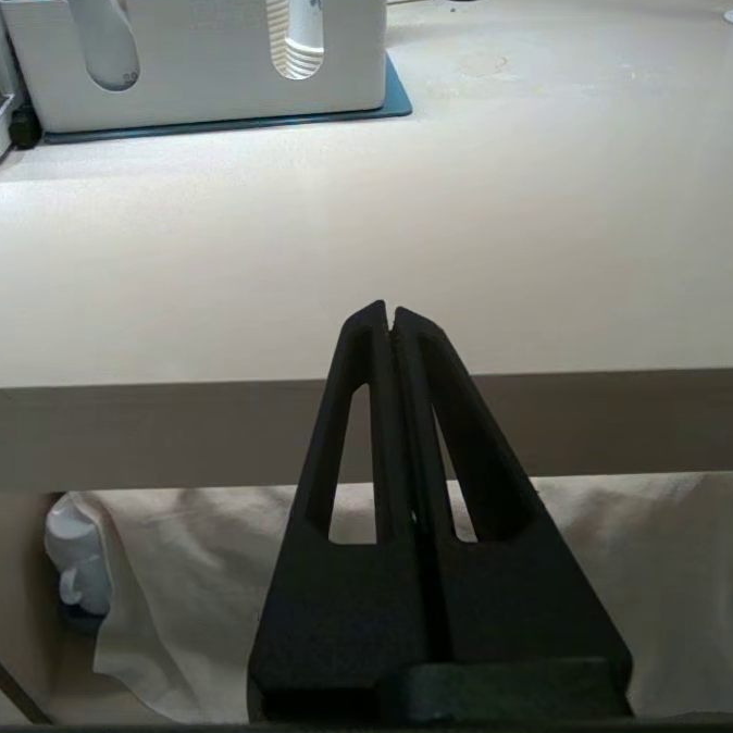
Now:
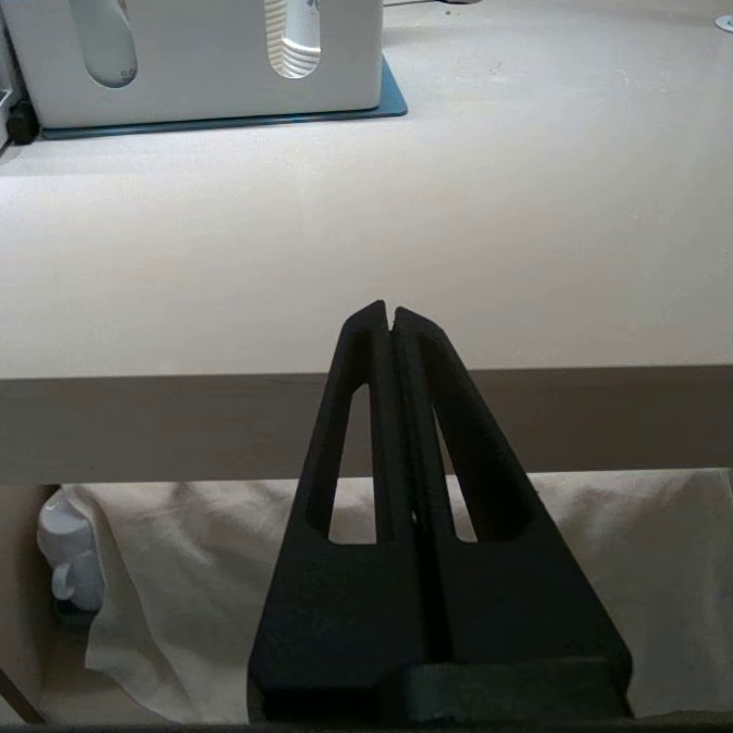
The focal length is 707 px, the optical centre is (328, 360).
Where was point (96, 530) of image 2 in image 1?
[103, 534]
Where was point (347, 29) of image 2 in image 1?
[350, 29]
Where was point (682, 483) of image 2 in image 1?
[693, 484]
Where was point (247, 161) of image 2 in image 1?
[250, 163]
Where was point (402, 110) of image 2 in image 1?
[407, 109]
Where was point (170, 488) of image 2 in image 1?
[177, 493]
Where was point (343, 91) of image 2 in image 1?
[346, 92]
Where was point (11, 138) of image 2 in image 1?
[14, 143]
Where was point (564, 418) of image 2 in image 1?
[573, 422]
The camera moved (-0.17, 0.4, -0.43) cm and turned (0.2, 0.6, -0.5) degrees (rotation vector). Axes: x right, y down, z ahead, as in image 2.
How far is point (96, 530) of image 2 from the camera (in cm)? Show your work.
Match in image 1: (103, 534)
Lens distortion: small
Without the rotation = (103, 534) rotated by (-0.2, -0.6, 0.5) degrees = (93, 535)
Disparity in y = 535 - 530 = 5 px, too small to triangulate
Estimated depth ≈ 67.8 cm
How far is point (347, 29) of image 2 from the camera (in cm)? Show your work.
Match in image 1: (350, 29)
Lens distortion: small
Without the rotation = (350, 29) rotated by (-0.2, -0.6, 0.5) degrees = (345, 32)
Disparity in y = 32 - 29 = 3 px, too small to triangulate
Estimated depth ≈ 53.1 cm
